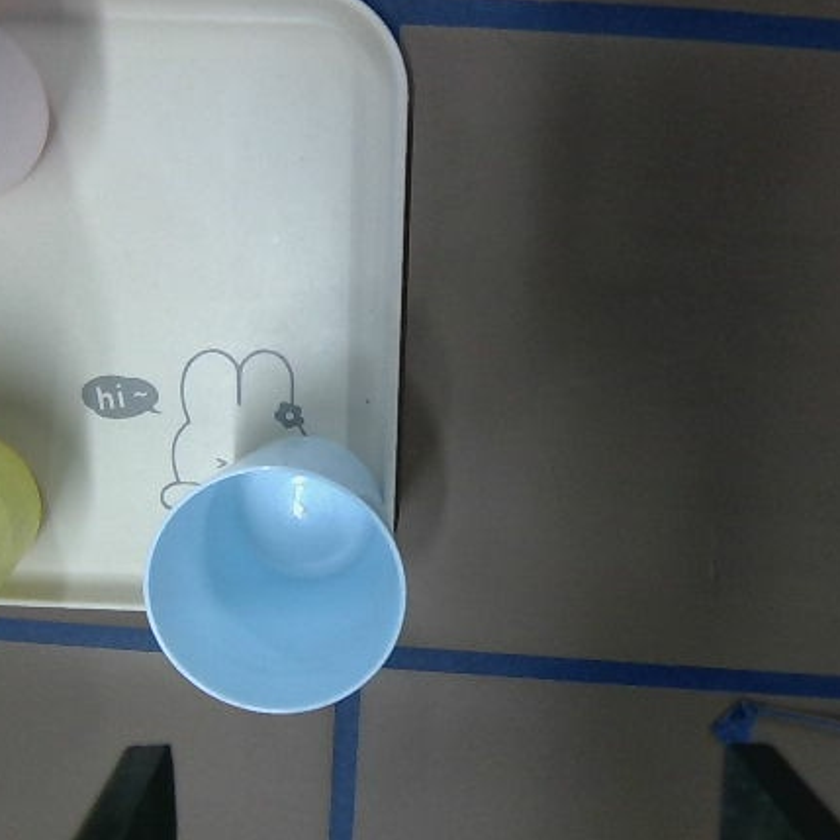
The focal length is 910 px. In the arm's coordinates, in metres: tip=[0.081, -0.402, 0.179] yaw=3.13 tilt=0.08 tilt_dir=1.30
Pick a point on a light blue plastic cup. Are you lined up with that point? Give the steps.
Light blue plastic cup: at (275, 596)
Going straight down, the gripper lands at: (432, 495)
Error right in the picture ~ -0.058 m
Error up in the picture ~ -0.031 m
Picture right, in the arm's axes = (cos(yaw), sin(yaw)) = (cos(3.13), sin(3.13)) = (-1.000, 0.012)
Picture up, in the arm's axes = (-sin(yaw), cos(yaw)) = (-0.012, -1.000)
Move = error right * picture right + error up * picture up = -0.058 * (-1.000, 0.012) + (-0.031) * (-0.012, -1.000) = (0.058, 0.030) m
Target = tip + move = (0.081, -0.402) + (0.058, 0.030) = (0.139, -0.372) m
Distance to move = sqrt(0.058**2 + 0.030**2) = 0.065 m
Lined up (within 0.02 m)? 0.065 >= 0.02, so no
